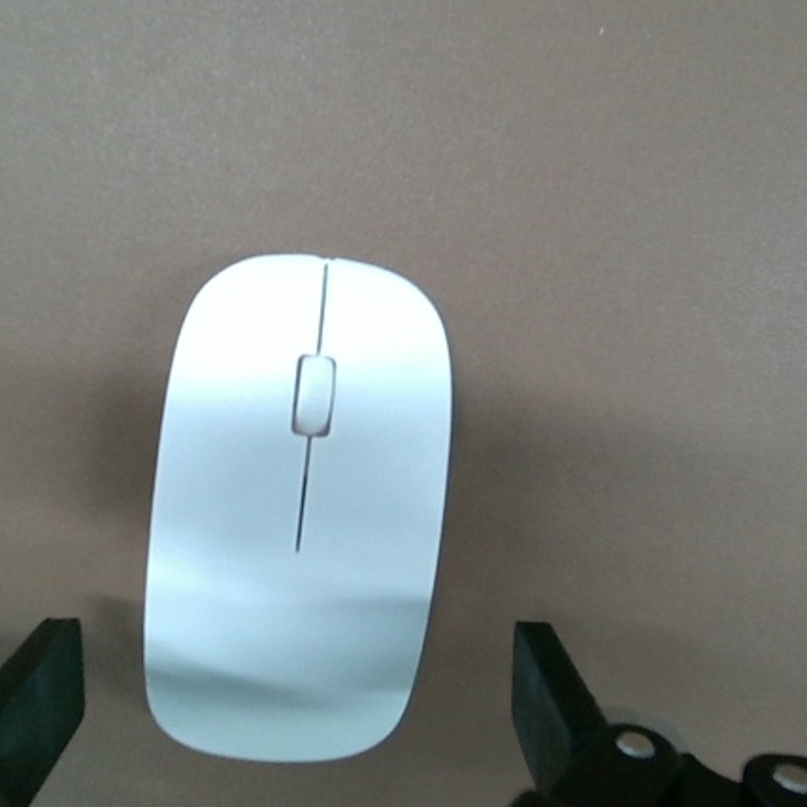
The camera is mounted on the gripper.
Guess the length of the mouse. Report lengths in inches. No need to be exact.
4 inches.
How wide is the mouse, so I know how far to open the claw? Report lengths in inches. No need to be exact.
My estimate is 2 inches.
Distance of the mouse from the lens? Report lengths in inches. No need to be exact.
Approximately 6 inches.
